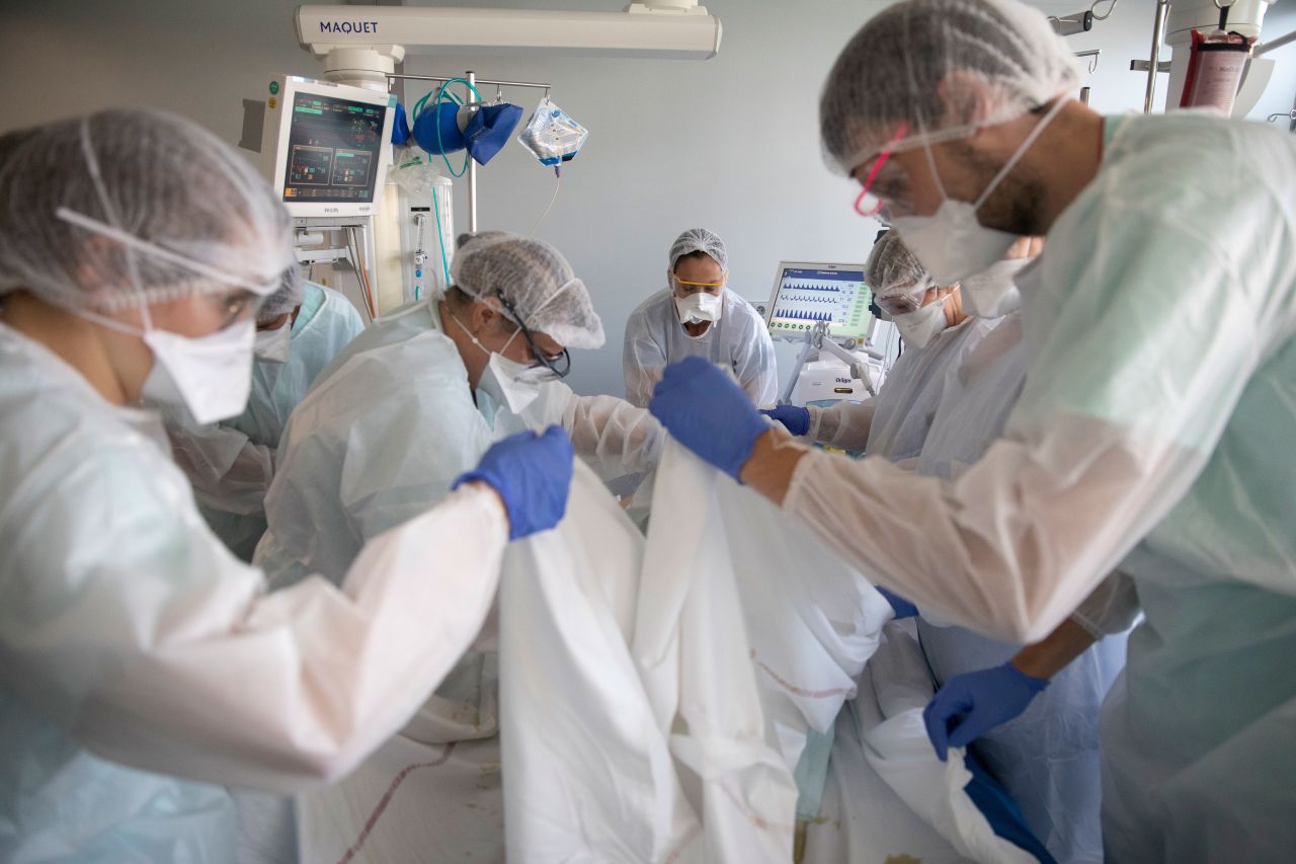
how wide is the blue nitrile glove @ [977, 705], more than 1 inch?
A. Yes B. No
A
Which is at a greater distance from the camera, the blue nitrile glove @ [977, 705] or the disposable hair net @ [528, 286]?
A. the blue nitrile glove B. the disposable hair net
B
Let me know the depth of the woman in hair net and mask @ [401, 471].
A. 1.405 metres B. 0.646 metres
A
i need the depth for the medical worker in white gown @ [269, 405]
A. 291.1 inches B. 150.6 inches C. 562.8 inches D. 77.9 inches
D
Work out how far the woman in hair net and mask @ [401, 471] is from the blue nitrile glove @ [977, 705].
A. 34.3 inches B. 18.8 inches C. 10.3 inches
A
